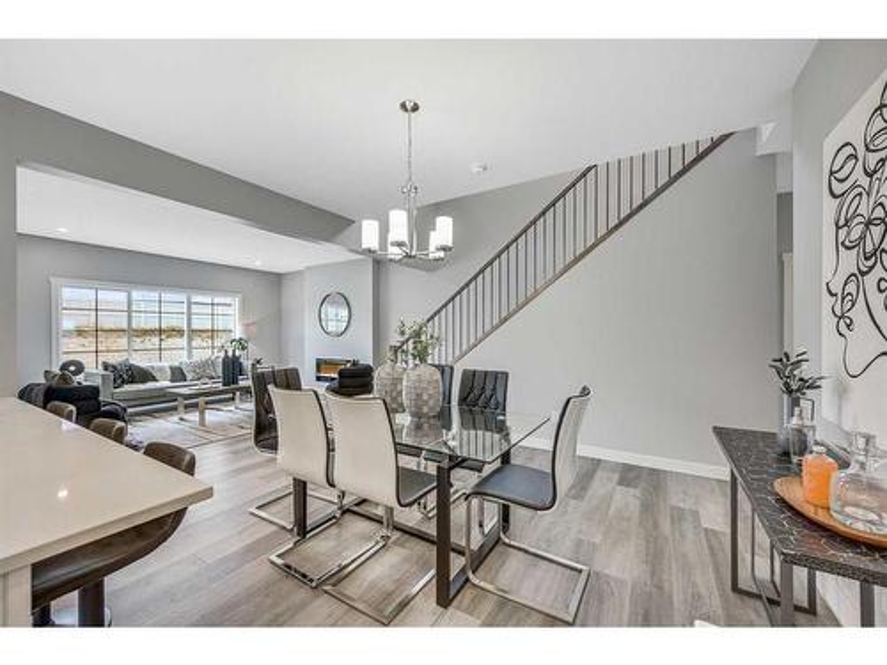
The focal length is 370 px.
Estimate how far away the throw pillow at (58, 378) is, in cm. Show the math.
Endpoints: (43, 376), (76, 381)
True size: about 33.8 cm
Size in the image = sqrt((76 - 43)^2 + (381 - 376)^2) = 33 px
Distance from the camera = focal length * true size / size in the image = 370 * 33.8 / 33 = 379.0 cm
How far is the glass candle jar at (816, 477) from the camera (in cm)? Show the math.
Endpoints: (823, 446), (810, 505)
True size: about 18.4 cm
Size in the image = sqrt((823 - 810)^2 + (505 - 446)^2) = 60 px
Distance from the camera = focal length * true size / size in the image = 370 * 18.4 / 60 = 113.5 cm
